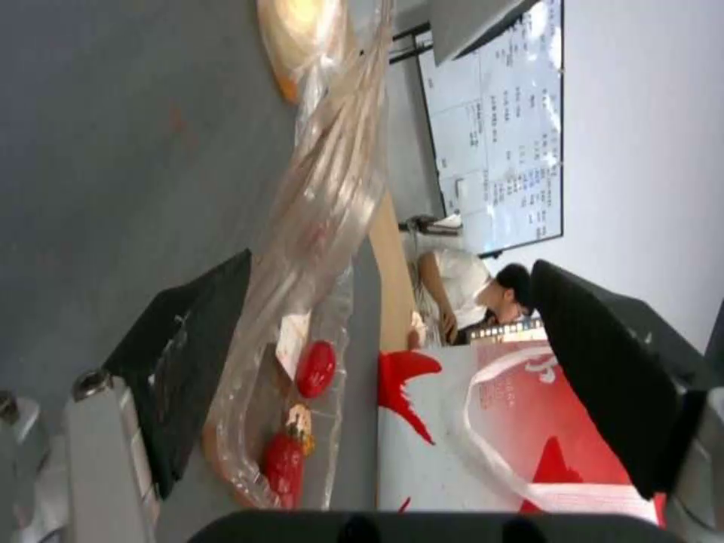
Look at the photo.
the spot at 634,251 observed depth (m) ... 2.99
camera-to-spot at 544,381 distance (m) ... 0.36
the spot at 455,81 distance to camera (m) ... 2.73
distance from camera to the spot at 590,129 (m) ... 2.60
